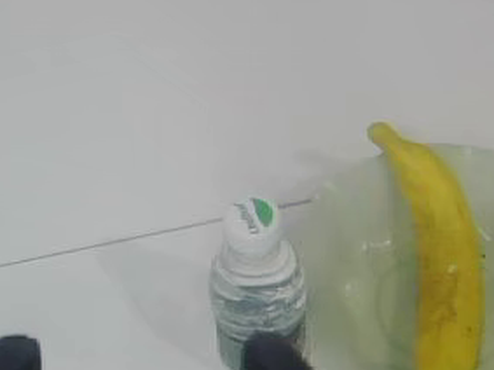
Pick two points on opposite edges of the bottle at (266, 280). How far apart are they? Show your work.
Physical size ≈ 5.7 cm
Edge pixels: (210, 290), (303, 275)
Size in the image = √((303 − 210)² + (290 − 275)²) = 94 px
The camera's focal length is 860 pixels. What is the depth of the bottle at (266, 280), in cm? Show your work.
Depth = focal length × physical size ÷ size in the image = 860 × 5.7 ÷ 94 = 52.1 cm
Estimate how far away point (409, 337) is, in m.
0.60
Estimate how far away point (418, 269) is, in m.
0.62
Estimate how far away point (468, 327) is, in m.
0.56
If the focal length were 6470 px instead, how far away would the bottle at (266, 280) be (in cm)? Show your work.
Depth = focal length × physical size ÷ size in the image = 6470 × 5.7 ÷ 94 = 392.3 cm
